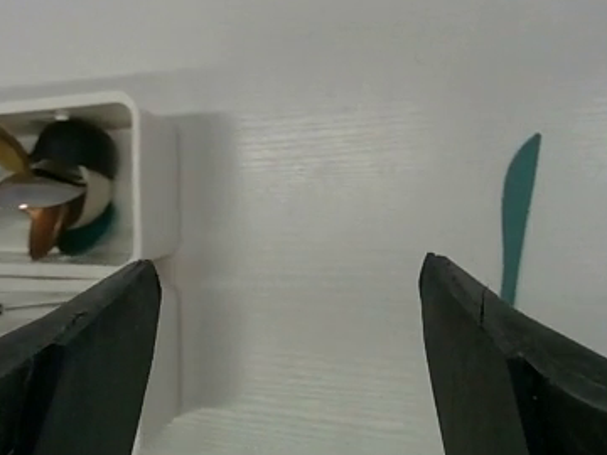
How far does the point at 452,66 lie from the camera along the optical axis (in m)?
0.349

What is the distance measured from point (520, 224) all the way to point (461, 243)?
0.031 m

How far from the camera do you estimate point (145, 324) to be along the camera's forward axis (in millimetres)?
139

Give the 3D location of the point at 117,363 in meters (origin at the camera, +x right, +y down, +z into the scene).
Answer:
(-0.033, 0.024, 0.119)

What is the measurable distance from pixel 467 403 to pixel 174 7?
35.1cm

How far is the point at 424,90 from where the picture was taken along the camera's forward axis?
0.354 meters

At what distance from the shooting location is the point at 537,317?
0.338 m

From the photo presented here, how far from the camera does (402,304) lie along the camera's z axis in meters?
0.360

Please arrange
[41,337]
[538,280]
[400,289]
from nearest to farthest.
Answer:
[41,337] < [538,280] < [400,289]

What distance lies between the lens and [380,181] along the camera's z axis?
1.189 ft

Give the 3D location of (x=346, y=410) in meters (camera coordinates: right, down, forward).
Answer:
(0.024, 0.100, 0.371)

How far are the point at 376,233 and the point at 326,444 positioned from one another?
0.120 meters

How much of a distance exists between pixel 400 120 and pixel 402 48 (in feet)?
0.130

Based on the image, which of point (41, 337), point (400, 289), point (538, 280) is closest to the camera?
point (41, 337)

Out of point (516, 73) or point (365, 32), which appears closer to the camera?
point (516, 73)

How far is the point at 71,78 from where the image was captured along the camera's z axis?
425 mm

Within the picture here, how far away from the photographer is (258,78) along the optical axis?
38.4 centimetres

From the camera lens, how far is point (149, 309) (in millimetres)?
141

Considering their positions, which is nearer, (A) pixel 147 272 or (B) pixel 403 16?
(A) pixel 147 272

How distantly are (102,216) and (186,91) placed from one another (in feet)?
0.293

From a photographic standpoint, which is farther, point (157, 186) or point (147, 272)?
point (157, 186)

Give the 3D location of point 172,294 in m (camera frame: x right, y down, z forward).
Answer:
(-0.077, 0.039, 0.398)

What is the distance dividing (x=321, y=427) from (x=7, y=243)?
0.235 meters
